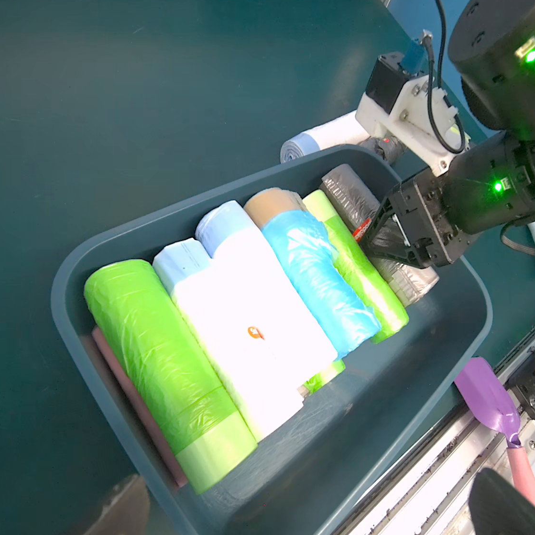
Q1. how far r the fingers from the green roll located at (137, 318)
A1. roughly 0.154 metres

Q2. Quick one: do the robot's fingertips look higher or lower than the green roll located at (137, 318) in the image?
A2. lower

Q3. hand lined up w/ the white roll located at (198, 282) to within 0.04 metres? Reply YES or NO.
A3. NO

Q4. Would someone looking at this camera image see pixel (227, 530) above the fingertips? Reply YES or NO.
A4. NO

